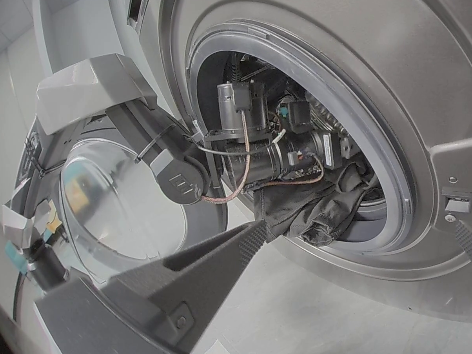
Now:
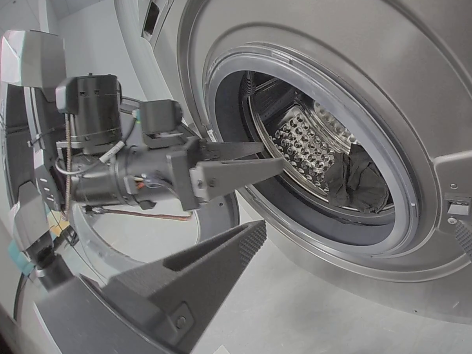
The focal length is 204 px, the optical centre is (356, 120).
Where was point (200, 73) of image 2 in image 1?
[183, 58]
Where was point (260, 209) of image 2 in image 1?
[249, 203]
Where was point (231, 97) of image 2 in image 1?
[216, 83]
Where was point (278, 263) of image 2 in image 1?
[270, 258]
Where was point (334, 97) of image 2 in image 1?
[318, 77]
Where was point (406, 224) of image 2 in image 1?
[399, 220]
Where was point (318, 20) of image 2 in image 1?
out of view
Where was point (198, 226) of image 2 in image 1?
[185, 220]
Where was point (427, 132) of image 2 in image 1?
[424, 117]
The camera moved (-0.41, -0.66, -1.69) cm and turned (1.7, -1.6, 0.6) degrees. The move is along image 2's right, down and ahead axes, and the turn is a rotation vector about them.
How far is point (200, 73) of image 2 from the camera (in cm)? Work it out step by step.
In image 1: (183, 58)
Lens distortion: too large to triangulate
Estimated depth ≈ 23.4 cm
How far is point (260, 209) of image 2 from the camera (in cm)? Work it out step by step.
In image 1: (249, 203)
Lens distortion: too large to triangulate
Estimated depth ≈ 40.2 cm
